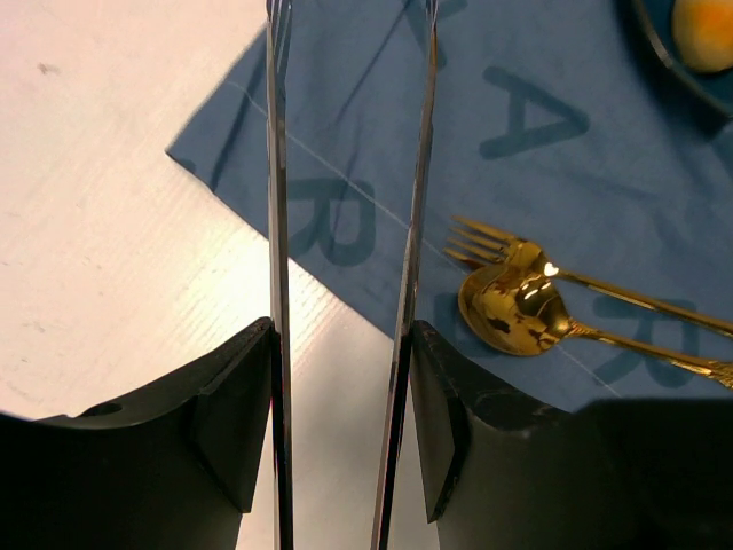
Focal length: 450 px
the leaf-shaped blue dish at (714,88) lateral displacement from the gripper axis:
17.9cm right
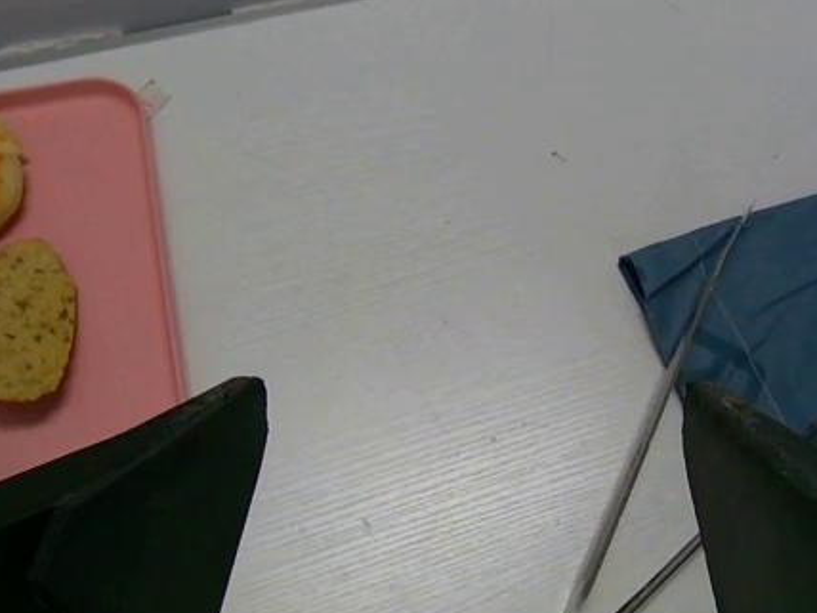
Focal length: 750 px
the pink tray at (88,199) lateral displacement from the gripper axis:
23.9cm left
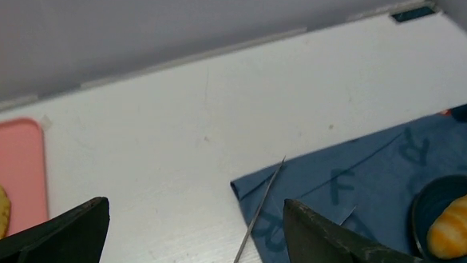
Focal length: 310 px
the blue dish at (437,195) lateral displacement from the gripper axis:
32.6cm right
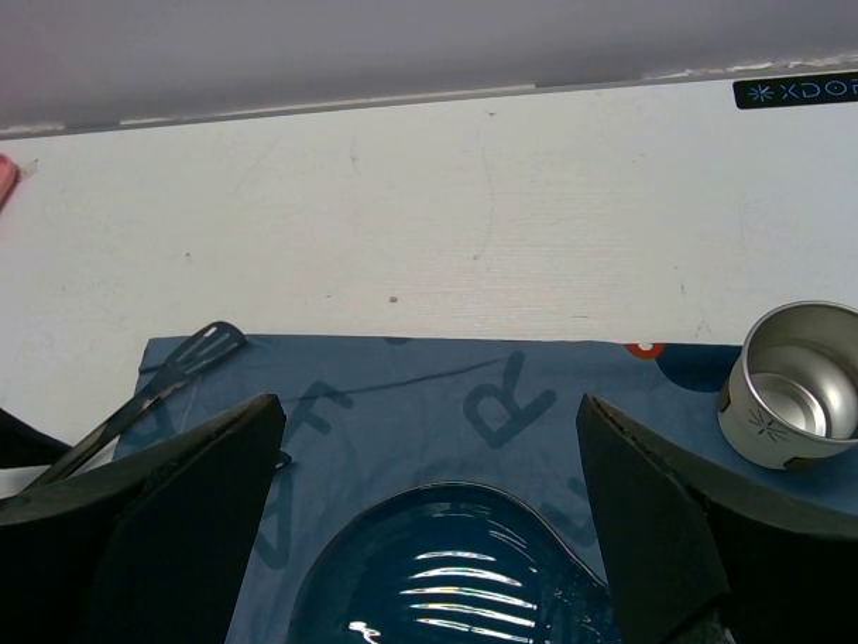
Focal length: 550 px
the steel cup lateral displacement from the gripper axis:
22.8cm right
